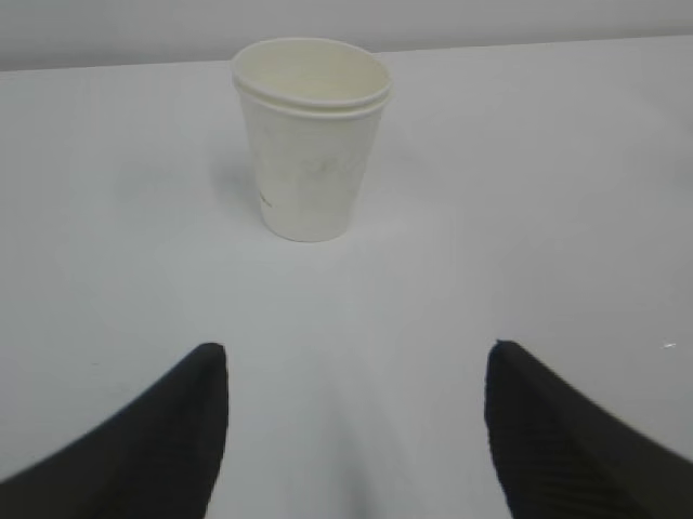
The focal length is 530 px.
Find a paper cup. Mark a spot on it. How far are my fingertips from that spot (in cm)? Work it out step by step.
Where the fingertips would meet: at (356, 382), depth ≈ 12.0 cm
Paper cup: at (312, 142), depth ≈ 24.4 cm
Ahead = object depth − fingertip depth = 24.4 − 12.0 = 12.4 cm
Right of the fingertips ≈ -1.8 cm
Down from the fingertips ≈ -7.8 cm
Total distance = √(ahead² + right² + down²) = √(12.4² + (-1.8)² + (-7.8)²) = 14.8 cm
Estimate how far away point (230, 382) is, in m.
0.222
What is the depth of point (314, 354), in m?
0.237
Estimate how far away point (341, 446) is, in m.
0.205
